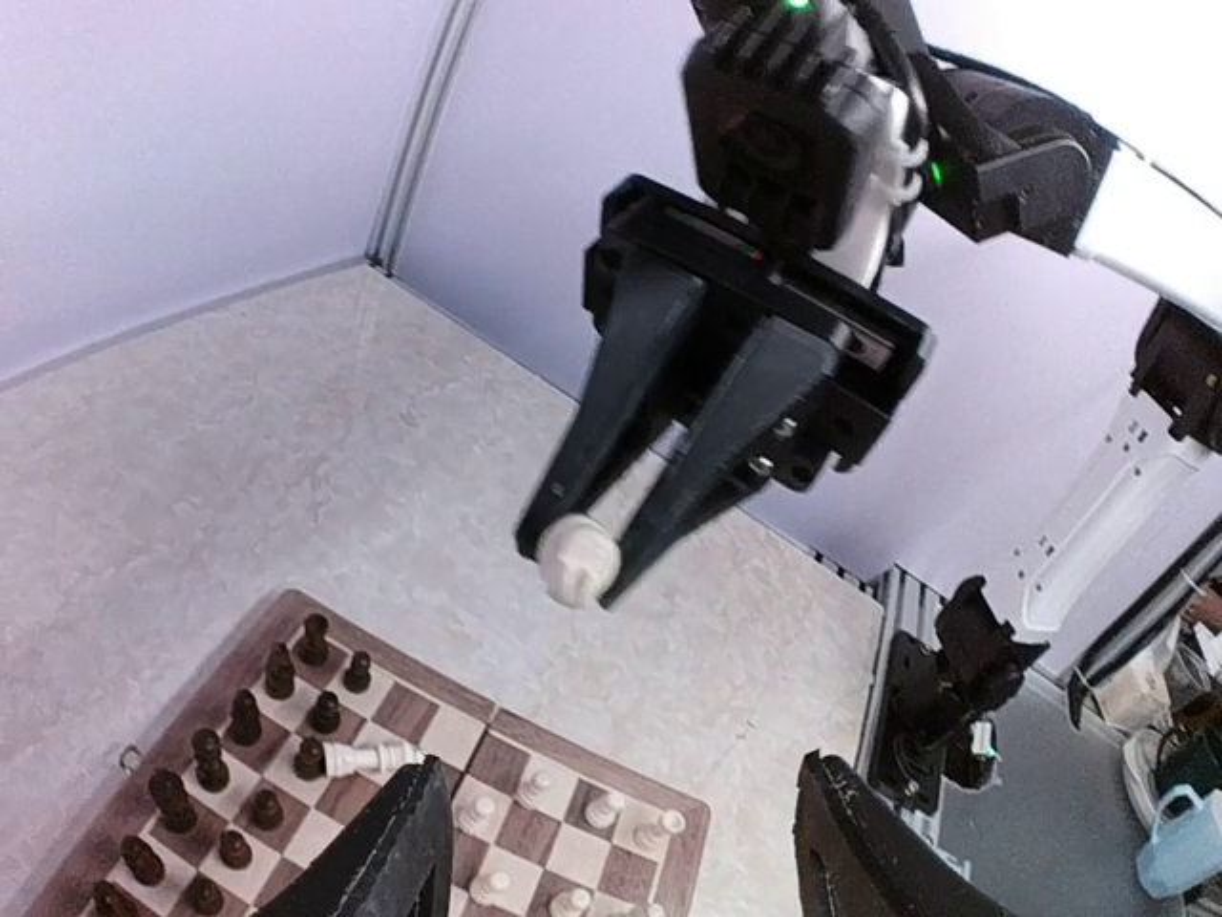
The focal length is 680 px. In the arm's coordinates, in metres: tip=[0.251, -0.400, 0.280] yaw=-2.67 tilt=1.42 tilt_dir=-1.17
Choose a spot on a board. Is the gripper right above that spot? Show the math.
Board: at (545, 845)
Spot straight below the gripper: below the picture
Error right in the picture ≈ 0.062 m
Error up in the picture ≈ 0.090 m
Picture right, in the arm's axes = (cos(yaw), sin(yaw)) = (cos(-2.67), sin(-2.67)) = (-0.891, -0.454)
Picture up, in the arm's axes = (-sin(yaw), cos(yaw)) = (0.454, -0.891)
Move = error right × picture right + error up × picture up = 0.062 × (-0.891, -0.454) + 0.090 × (0.454, -0.891) = (-0.014, -0.108) m
Target = tip + move = (0.251, -0.400) + (-0.014, -0.108) = (0.237, -0.508) m
Length of the move = √((-0.014)² + (-0.108)²) = 0.109 m
Lined up (within 0.02 m)? 0.109 ≥ 0.02, so no
